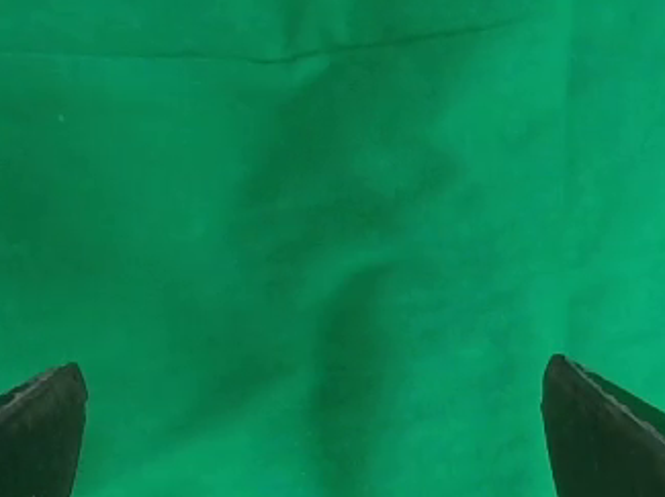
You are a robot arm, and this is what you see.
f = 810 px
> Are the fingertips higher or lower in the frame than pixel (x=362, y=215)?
Lower.
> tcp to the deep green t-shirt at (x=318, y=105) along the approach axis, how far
6 cm.
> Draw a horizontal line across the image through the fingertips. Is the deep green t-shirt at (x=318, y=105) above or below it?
Above.
